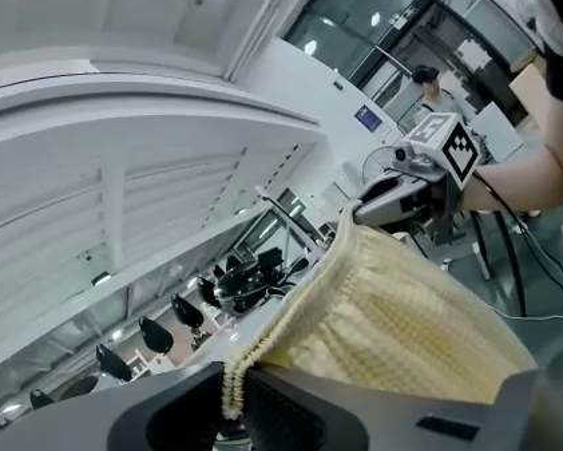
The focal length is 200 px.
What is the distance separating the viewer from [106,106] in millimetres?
827

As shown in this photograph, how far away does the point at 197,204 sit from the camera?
2.865 meters

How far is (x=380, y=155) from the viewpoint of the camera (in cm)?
363.8

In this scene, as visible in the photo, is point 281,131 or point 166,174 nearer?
point 166,174

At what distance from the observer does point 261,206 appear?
1.212 metres

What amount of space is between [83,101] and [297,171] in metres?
4.023

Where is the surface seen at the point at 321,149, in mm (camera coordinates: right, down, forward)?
(828, -1525, 4159)

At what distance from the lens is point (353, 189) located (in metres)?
3.891

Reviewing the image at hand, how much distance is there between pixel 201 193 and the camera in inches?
107.18

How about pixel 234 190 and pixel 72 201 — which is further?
pixel 234 190

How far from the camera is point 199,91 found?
4.843 ft

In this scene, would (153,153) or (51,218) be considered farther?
(153,153)

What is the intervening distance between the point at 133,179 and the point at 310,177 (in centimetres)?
350.7

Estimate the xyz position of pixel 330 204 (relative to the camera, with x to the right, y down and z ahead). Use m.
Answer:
(0.953, -0.418, 4.048)

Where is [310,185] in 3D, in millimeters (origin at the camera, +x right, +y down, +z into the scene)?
(629, -850, 4446)

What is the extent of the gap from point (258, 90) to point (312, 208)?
2.797m

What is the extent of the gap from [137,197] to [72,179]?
743 millimetres

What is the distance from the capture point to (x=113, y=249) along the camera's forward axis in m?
1.610

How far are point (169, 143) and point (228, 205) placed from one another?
250.9 centimetres

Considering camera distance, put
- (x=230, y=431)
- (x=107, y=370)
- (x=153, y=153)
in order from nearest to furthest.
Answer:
1. (x=230, y=431)
2. (x=107, y=370)
3. (x=153, y=153)

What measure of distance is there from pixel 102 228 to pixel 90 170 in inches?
28.31

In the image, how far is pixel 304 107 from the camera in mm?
4008

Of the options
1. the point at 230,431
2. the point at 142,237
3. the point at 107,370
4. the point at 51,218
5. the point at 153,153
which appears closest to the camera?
the point at 230,431
